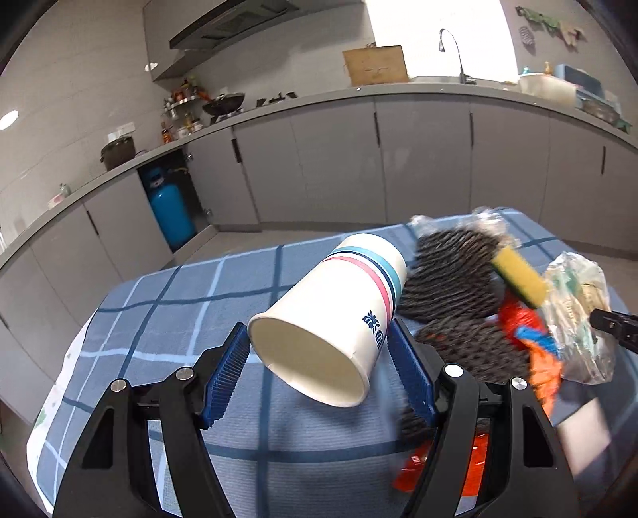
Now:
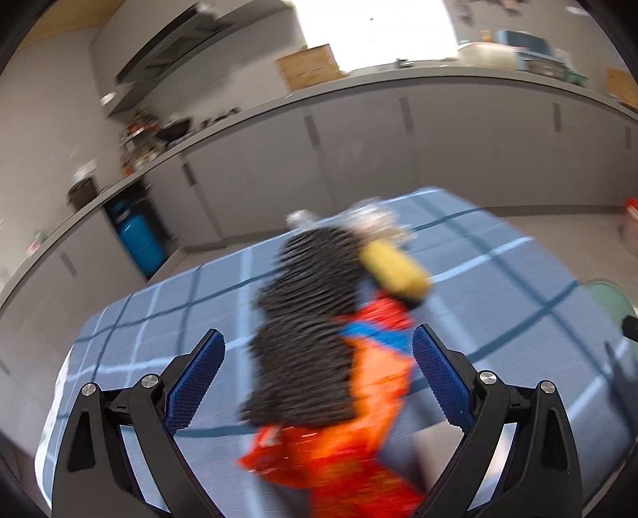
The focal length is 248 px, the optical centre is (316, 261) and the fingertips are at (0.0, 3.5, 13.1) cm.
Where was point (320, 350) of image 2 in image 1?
[506, 352]
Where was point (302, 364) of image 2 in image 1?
[499, 365]
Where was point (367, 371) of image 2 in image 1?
[538, 371]
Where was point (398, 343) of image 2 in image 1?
[552, 348]
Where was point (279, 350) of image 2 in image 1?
[466, 351]
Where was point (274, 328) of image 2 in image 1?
[451, 328]
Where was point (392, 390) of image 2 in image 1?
[553, 387]
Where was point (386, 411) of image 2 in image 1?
[549, 404]
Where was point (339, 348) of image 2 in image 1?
[520, 350]
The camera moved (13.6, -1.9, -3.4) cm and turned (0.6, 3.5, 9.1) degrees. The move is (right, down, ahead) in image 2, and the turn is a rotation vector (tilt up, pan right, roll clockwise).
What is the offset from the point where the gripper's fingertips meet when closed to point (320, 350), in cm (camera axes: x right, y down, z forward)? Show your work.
In image 1: (506, 352)
Lens distortion: too large to triangulate
Depth ≈ 17.7 cm
Right of the camera ≈ 0.3 cm
Down from the camera ≈ 6.6 cm
From the fingertips = (right, down, depth) − fingertips = (0.3, 6.6, 17.7) − (0.0, 3.5, 13.1) = (0.3, 3.1, 4.6) cm
If I closed now, would that point be between the fingertips? no
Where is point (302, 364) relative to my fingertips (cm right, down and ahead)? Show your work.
In image 1: (499, 365)
Lens distortion: too large to triangulate
Depth ≈ 17.1 cm
Right of the camera ≈ -1.0 cm
Down from the camera ≈ 7.6 cm
From the fingertips = (right, down, depth) − fingertips = (-1.0, 7.6, 17.1) − (0.0, 3.5, 13.1) = (-1.0, 4.1, 4.0) cm
If I closed now, would that point be between the fingertips? no
